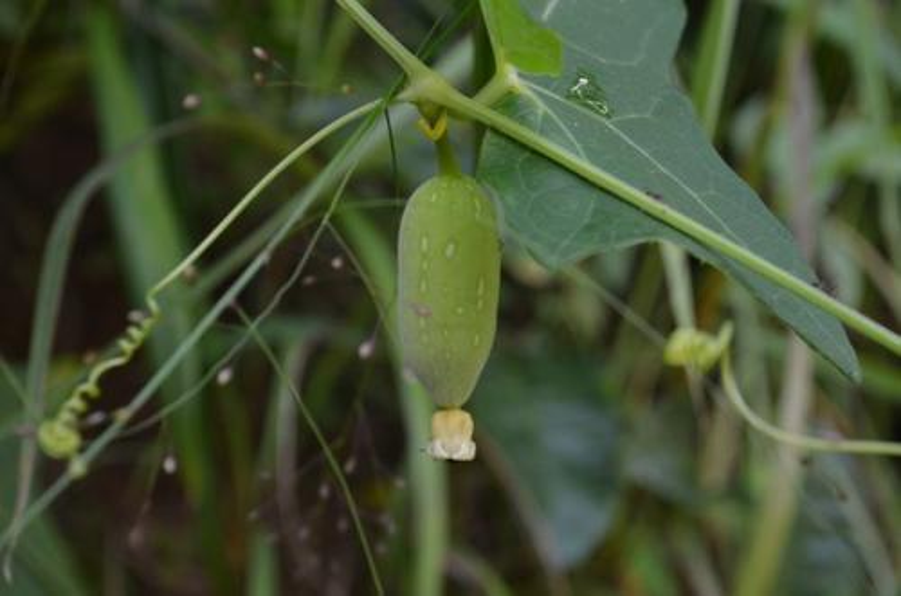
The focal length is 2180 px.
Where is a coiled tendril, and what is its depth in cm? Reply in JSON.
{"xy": [139, 330], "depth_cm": 39.5}
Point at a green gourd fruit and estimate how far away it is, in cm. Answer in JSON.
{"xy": [449, 298], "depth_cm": 32.6}
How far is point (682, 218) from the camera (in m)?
0.331
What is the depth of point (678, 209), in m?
0.338
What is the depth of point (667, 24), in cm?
38.7
